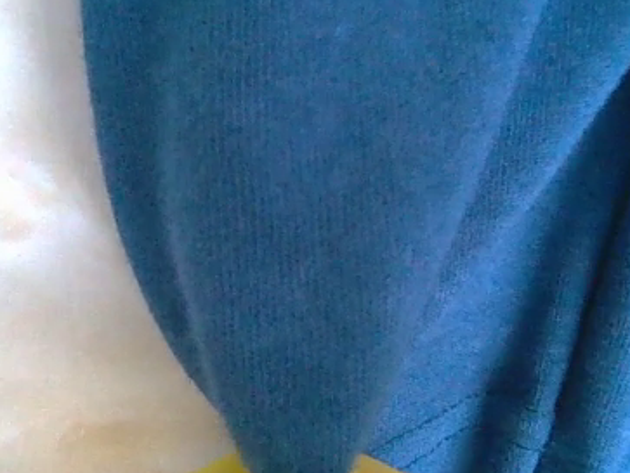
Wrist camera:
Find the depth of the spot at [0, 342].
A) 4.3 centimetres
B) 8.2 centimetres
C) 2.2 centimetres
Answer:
B
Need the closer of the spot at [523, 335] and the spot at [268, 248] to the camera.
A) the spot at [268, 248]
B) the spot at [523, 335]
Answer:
A
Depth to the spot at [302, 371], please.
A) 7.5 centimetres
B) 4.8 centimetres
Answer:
A
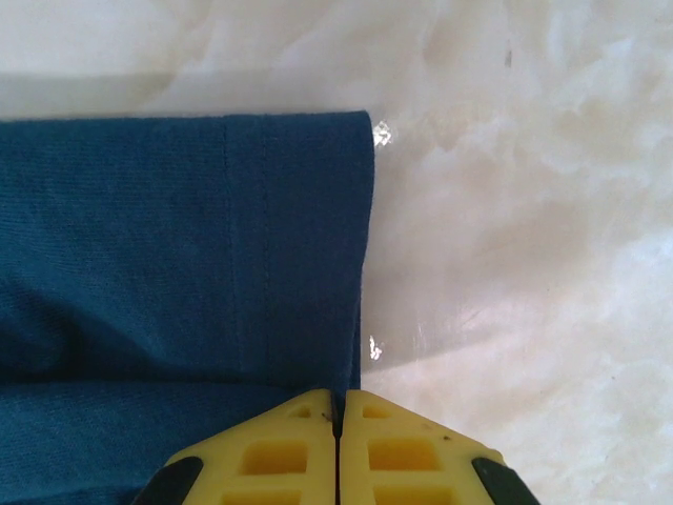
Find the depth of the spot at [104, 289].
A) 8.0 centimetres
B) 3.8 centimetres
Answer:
A
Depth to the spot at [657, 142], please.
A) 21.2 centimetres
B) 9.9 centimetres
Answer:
B
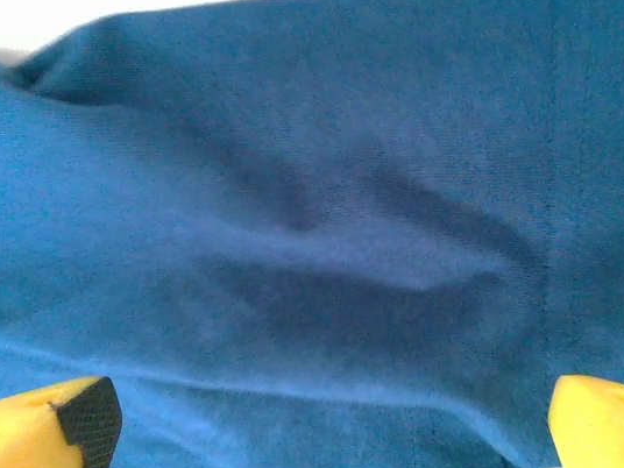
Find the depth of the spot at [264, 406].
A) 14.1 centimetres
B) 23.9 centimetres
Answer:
A
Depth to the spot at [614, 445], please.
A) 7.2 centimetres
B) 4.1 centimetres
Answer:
A
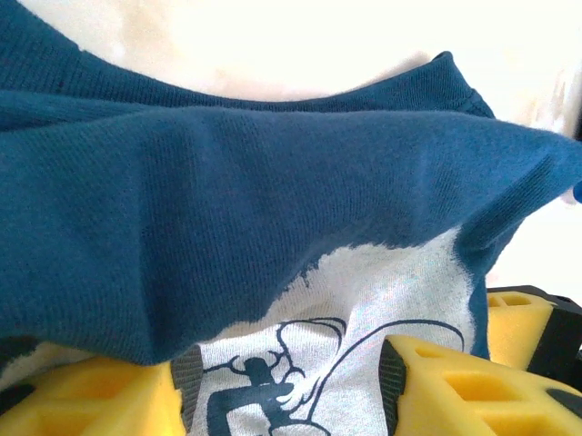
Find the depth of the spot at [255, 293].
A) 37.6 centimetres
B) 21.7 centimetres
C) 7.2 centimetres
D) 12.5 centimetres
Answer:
C
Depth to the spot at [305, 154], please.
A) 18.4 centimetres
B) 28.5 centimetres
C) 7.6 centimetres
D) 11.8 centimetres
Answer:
C
